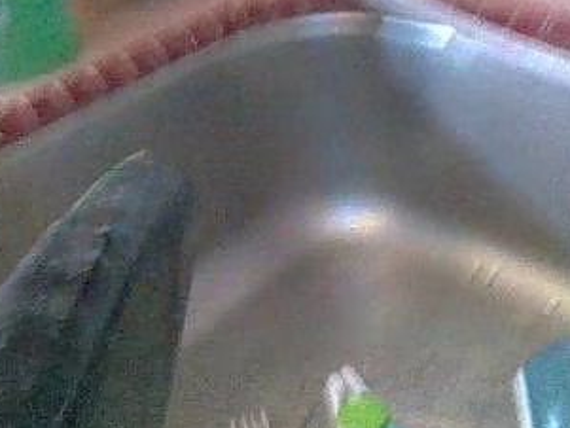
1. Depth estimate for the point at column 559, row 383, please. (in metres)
About 0.297 m.
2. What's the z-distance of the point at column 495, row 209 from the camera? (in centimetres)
About 41.9 cm.
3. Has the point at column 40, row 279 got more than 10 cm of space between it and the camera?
Nope.
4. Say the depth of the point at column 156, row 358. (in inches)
About 3.2 in.
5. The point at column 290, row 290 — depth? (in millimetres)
About 473 mm.
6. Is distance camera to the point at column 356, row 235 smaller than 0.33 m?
Nope.
